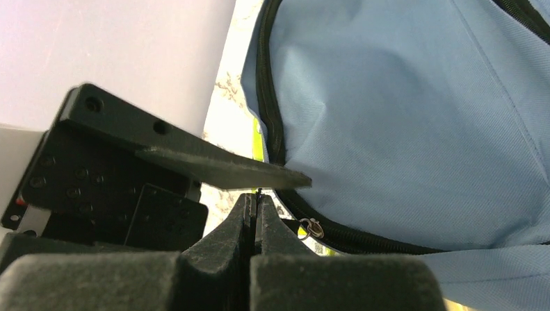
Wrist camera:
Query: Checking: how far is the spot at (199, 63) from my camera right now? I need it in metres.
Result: Approximately 0.710 metres
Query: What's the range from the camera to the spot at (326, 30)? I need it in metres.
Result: Approximately 0.285 metres
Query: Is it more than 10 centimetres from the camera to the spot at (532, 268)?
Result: Yes
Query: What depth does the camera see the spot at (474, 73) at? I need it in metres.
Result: Approximately 0.231 metres
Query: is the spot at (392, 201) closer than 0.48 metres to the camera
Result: Yes
